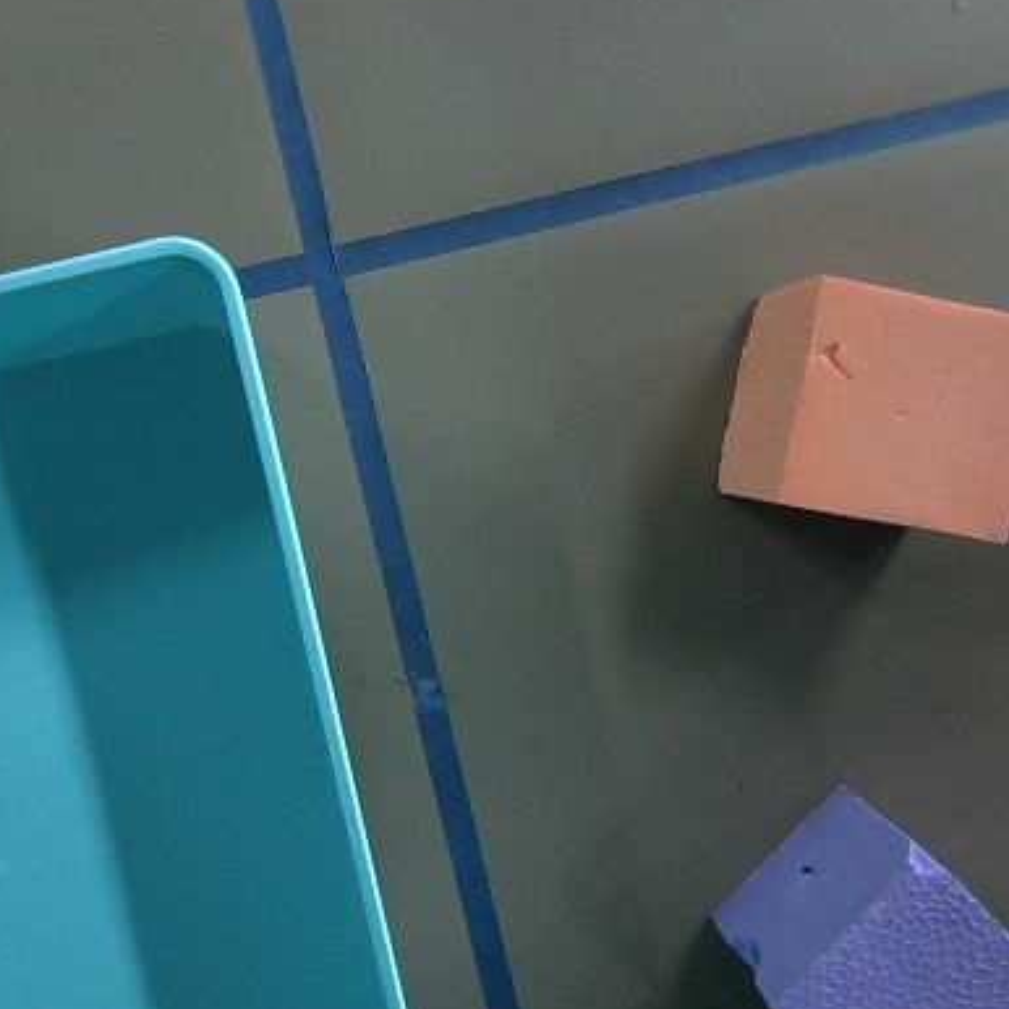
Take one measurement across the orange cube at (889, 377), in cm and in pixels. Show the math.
Real size: about 5.9 cm
Edges: (861, 516), (907, 293)
Size in pixels = sqrt((907 - 861)^2 + (516 - 293)^2) = 228 px
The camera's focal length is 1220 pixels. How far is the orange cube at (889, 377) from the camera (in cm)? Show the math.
Distance = focal length * real size / size in pixels = 1220 * 5.9 / 228 = 31.6 cm
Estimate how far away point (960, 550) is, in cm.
37.9
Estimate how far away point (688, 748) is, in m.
0.379
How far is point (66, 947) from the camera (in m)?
0.374
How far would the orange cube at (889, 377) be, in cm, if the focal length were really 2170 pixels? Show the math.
Distance = focal length * real size / size in pixels = 2170 * 5.9 / 228 = 56.2 cm
